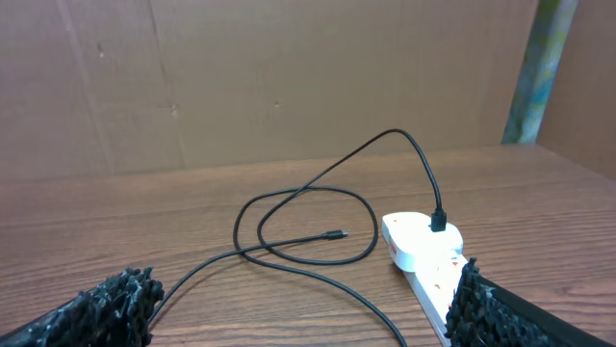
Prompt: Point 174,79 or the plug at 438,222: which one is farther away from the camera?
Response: point 174,79

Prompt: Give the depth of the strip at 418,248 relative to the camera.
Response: 299 mm

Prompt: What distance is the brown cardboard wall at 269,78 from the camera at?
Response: 566 mm

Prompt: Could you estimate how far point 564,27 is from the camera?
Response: 568 mm

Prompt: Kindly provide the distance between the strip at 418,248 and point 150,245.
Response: 329 mm

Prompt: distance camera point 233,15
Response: 520 mm

